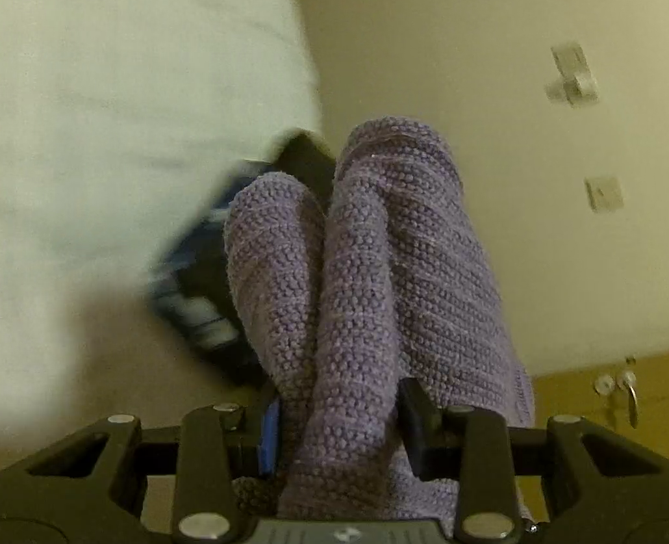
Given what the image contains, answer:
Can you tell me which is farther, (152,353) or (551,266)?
(551,266)

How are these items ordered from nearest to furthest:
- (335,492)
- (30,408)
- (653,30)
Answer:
(335,492)
(30,408)
(653,30)

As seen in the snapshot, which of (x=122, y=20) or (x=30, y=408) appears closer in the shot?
(x=30, y=408)

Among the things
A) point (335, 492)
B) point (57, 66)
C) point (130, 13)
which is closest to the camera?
point (335, 492)

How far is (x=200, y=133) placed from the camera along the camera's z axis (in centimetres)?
45.6

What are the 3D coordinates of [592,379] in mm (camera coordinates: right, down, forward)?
(723, 304, 1203)

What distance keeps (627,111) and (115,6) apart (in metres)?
1.317

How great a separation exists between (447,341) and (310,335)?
0.152 feet

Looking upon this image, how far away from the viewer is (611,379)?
1173mm

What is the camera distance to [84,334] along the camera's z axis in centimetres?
31.5

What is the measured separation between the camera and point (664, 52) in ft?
3.478

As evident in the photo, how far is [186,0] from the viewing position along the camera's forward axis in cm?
43.2

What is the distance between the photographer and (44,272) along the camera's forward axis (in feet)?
0.967

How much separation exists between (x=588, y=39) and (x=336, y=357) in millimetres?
1437

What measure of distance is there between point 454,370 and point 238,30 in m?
0.496

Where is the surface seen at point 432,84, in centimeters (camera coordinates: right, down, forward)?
(29.1, -55.7, 135.2)

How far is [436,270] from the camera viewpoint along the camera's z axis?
0.163 metres

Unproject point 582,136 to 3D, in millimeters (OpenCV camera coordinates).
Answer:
(706, -388, 1217)

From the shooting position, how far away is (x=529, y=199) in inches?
51.48

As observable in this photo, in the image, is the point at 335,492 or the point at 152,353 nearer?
the point at 335,492

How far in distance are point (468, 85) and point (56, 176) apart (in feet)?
4.133

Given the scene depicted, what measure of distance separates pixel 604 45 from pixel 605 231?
54.8 cm

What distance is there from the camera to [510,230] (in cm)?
134.2
